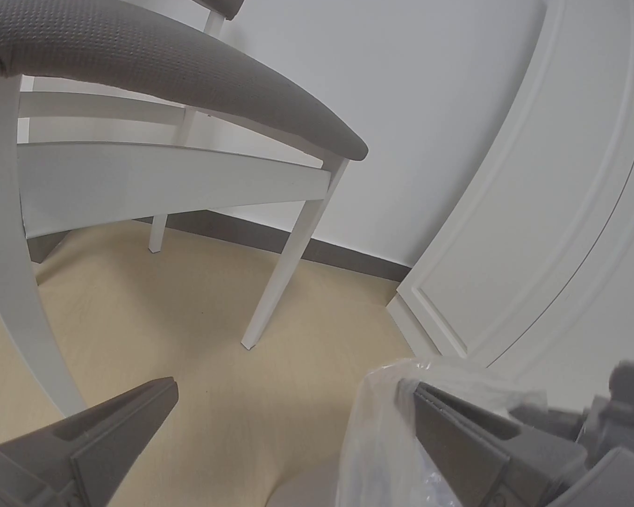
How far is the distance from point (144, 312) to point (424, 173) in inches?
38.76

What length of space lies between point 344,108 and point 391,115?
0.166 metres

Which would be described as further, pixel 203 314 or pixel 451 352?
pixel 451 352

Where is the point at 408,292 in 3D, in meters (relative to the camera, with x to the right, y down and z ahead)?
(0.319, 0.133, 0.817)

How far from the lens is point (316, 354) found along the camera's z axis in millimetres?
555

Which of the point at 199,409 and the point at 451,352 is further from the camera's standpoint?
the point at 451,352

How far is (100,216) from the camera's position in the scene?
84 mm

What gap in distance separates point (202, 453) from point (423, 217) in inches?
41.28

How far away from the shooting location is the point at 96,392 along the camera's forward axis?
0.796ft

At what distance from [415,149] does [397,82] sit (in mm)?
239

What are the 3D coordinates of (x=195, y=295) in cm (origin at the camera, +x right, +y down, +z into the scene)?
(-28.5, 9.9, 52.2)

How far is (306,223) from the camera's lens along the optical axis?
0.354 m

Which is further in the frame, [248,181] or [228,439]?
[228,439]

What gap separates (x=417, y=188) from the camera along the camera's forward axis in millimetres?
894

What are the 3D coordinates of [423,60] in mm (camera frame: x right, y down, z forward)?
(355, -605, 619)

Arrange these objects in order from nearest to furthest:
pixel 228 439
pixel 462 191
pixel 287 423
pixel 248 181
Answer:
pixel 248 181
pixel 228 439
pixel 287 423
pixel 462 191

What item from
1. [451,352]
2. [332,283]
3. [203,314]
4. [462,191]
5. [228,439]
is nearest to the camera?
[228,439]

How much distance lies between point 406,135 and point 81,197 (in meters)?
0.878

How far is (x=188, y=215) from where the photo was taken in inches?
26.85

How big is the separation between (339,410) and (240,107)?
1.760ft

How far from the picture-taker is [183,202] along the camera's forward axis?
128mm

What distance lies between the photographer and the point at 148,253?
1.801ft

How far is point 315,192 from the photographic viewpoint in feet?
0.978
